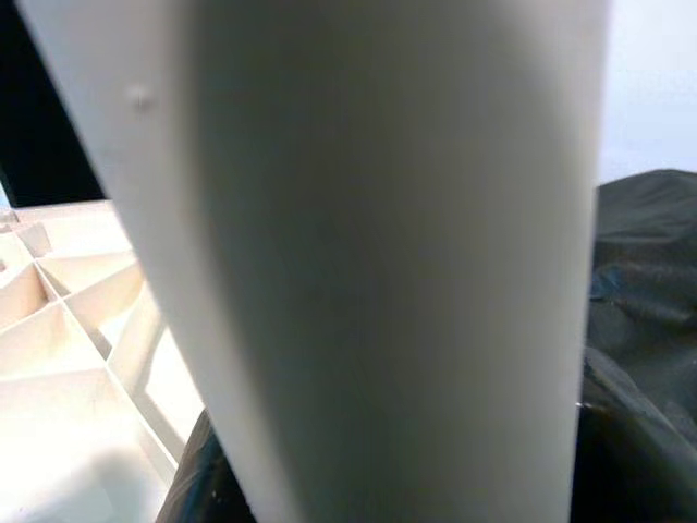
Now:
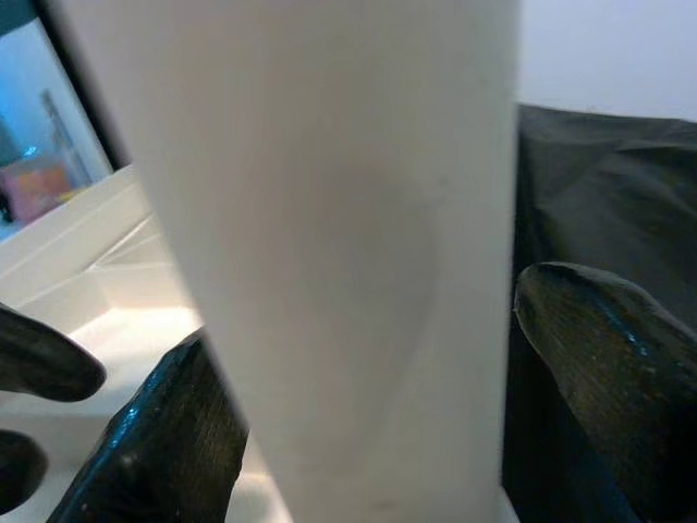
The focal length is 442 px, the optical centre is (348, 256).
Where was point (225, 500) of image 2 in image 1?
on the gripper
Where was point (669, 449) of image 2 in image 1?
out of view
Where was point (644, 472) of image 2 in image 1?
out of view
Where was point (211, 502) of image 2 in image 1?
on the gripper
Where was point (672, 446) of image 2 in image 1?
out of view
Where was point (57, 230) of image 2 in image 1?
out of view
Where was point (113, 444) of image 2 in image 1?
on the gripper
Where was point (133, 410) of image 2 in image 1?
on the gripper
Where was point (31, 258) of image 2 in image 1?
out of view
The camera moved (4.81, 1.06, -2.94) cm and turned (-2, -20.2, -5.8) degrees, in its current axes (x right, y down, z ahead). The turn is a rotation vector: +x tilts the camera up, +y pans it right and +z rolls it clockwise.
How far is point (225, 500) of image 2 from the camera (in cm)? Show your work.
Same point in image 1: it moves with the camera, so can't triangulate
Depth: about 7.2 cm
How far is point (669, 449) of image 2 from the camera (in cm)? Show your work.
Same point in image 1: out of view, so can't triangulate
Depth: about 6.0 cm
